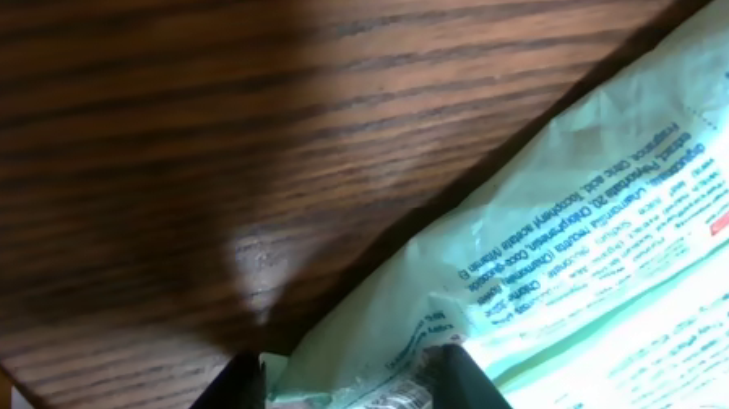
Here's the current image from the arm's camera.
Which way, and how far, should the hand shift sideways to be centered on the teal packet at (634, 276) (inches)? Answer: right 1.9 in
